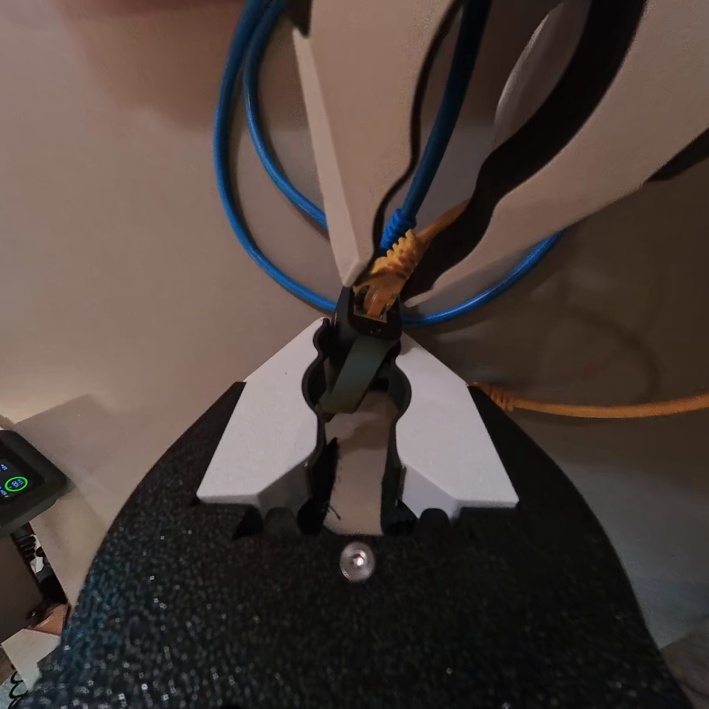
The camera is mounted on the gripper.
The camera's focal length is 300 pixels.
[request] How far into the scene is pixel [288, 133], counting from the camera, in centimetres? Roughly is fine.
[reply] In this image, the depth of pixel [288, 133] is roughly 15 centimetres.
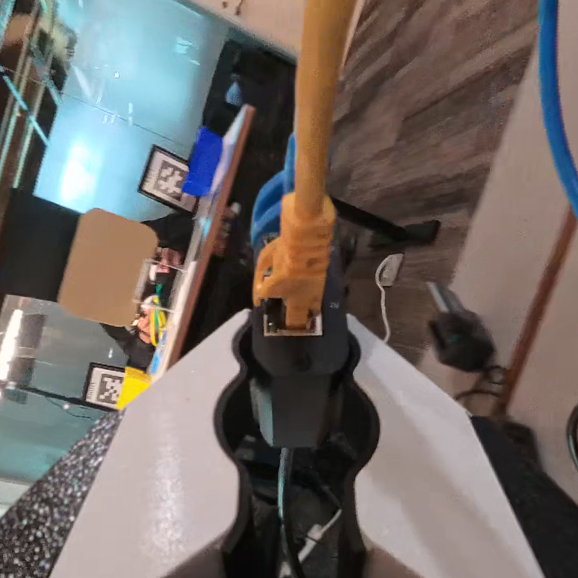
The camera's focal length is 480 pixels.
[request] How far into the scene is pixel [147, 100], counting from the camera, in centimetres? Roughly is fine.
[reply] In this image, the depth of pixel [147, 100] is roughly 383 centimetres.
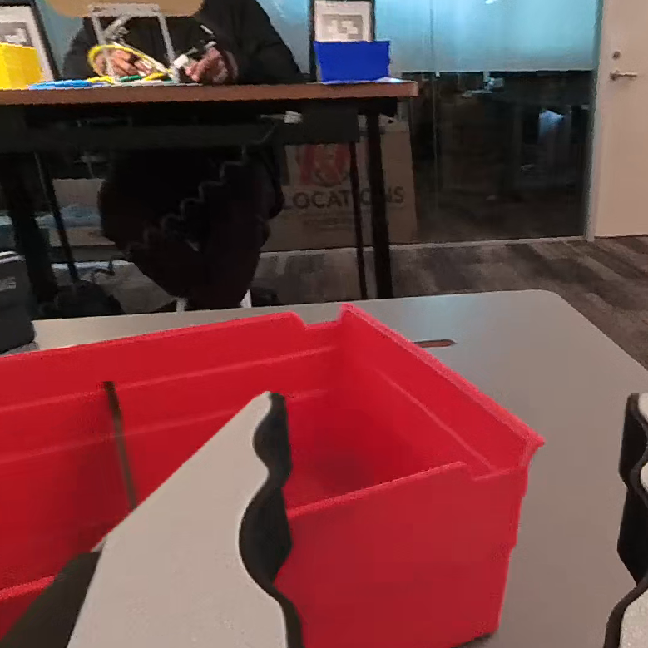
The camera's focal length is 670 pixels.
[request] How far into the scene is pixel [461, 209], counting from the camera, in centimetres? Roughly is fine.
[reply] In this image, the depth of pixel [461, 209] is roughly 419 centimetres.
